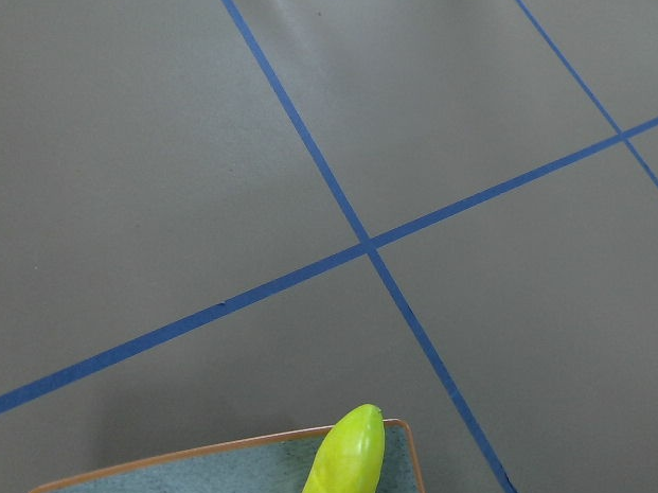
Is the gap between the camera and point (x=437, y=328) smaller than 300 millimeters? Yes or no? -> No.
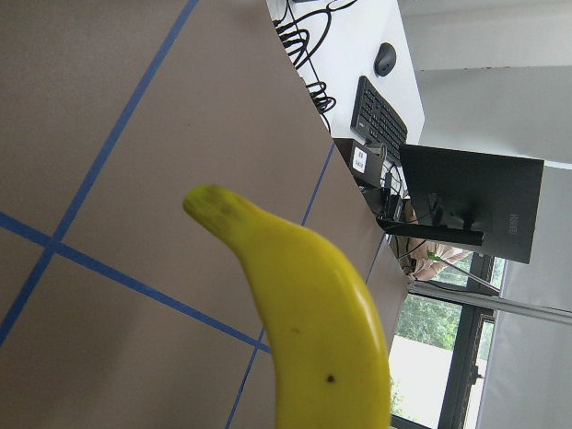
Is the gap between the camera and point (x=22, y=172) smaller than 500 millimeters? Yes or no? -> Yes.
